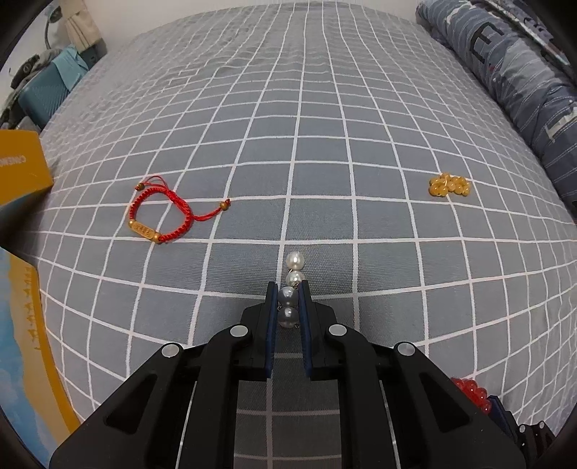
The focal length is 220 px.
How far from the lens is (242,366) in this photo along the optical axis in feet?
0.203

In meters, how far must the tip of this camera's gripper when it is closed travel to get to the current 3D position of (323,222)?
0.057

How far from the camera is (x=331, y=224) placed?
15.3 centimetres

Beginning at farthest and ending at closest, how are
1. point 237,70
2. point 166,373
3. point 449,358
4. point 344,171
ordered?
point 237,70 > point 344,171 > point 449,358 > point 166,373

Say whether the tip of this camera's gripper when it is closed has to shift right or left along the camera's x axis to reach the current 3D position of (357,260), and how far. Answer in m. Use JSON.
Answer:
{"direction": "right", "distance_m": 0.047}

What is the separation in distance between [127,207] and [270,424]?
0.209 m

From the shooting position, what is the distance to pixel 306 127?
205mm

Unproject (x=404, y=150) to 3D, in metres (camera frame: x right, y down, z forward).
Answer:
(0.120, -0.088, 0.191)

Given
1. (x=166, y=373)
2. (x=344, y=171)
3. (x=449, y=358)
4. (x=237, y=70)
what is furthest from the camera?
(x=237, y=70)

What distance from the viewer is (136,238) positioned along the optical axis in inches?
5.97

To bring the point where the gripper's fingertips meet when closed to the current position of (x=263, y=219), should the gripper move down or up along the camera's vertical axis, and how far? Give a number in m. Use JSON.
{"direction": "up", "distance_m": 0.047}

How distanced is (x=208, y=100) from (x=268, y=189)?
0.622 ft

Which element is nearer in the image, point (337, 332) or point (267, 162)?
point (337, 332)

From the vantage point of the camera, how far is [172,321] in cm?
12.2

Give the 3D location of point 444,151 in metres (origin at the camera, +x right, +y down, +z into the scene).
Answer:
(0.182, -0.098, 0.194)

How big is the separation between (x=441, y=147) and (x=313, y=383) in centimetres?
26.5

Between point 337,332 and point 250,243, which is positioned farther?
point 250,243

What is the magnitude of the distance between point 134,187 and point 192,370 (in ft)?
0.633

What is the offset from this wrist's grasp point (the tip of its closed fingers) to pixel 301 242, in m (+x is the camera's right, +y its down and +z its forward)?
(0.010, -0.031, 0.016)

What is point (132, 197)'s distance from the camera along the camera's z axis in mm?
172

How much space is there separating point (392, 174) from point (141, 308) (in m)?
0.227

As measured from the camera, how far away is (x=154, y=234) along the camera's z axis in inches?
5.79

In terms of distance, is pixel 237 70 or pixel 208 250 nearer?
pixel 208 250

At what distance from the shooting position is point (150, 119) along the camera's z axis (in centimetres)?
24.0

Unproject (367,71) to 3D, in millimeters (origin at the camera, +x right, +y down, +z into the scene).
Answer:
(142, -289, 291)

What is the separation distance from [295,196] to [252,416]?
153mm

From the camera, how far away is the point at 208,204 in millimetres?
164
